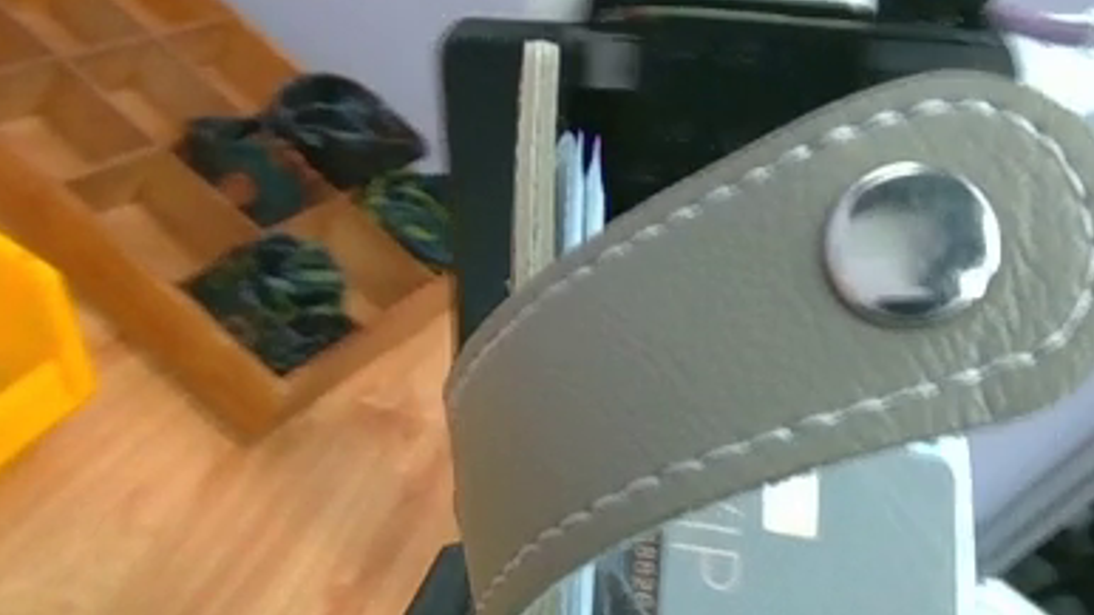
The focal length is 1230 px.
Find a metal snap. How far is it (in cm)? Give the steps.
Position in the image: (911, 228)
Edge pixels: (826, 243), (1001, 243)
Span in the image = 1001 − 826 = 175 px
Actual span ≈ 1.1 cm
Depth = focal length × actual span ÷ span in the image = 1230 × 1.1 ÷ 175 = 7.7 cm
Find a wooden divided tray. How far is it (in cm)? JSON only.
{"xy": [43, 58], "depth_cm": 74.3}
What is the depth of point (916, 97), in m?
0.08
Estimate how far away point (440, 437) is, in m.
0.77
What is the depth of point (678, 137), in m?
0.21
